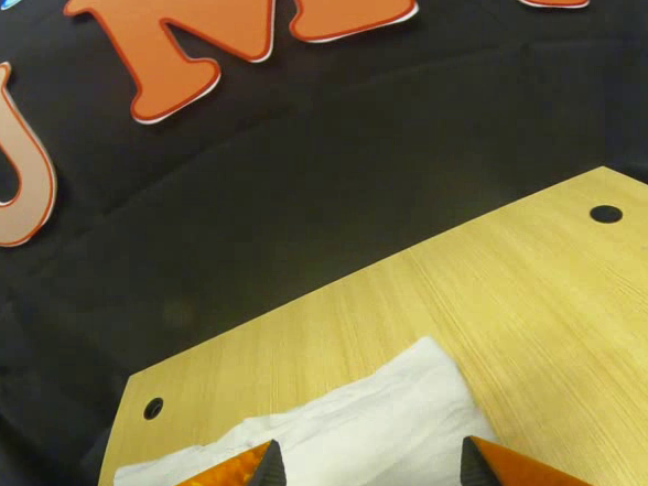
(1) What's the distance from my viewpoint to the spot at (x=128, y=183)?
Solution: Roughly 42.4 cm.
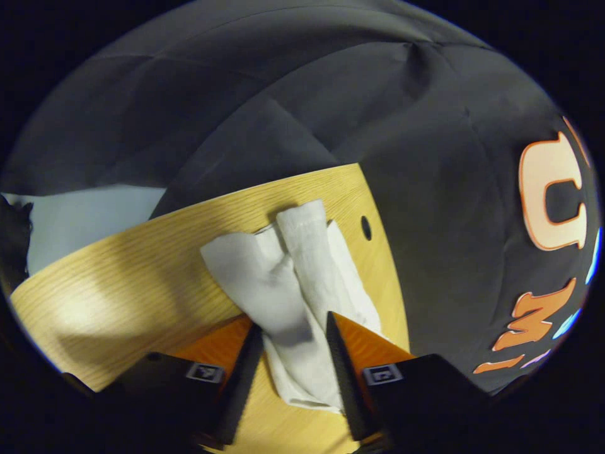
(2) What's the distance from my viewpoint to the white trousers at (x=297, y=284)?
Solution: Roughly 15.2 cm.
